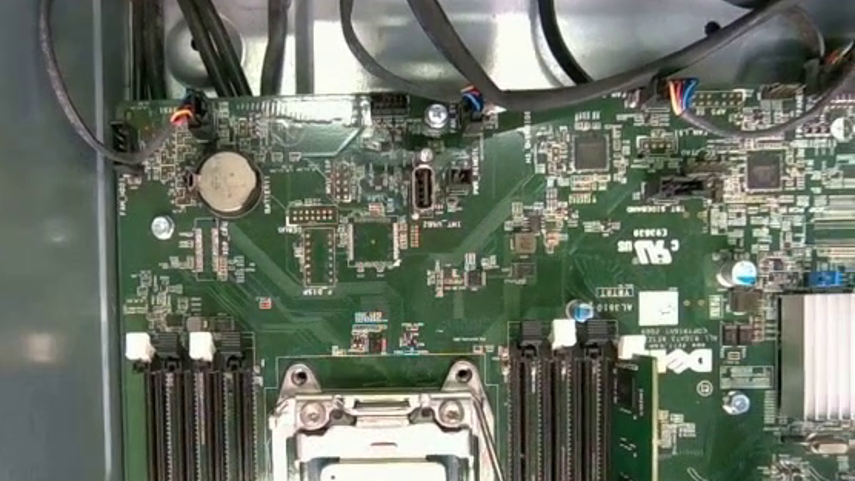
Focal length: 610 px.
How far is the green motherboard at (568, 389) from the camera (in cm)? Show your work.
True size ~ 22.6 cm
Edge pixels: (123, 387), (809, 391)
Size in pixels = sqrt((809 - 123)**2 + (391 - 387)**2) = 686 px
Depth = focal length * true size / size in pixels = 610 * 22.6 / 686 = 20.1 cm
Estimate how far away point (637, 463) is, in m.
0.182
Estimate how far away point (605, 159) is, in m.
0.204
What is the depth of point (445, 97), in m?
0.203
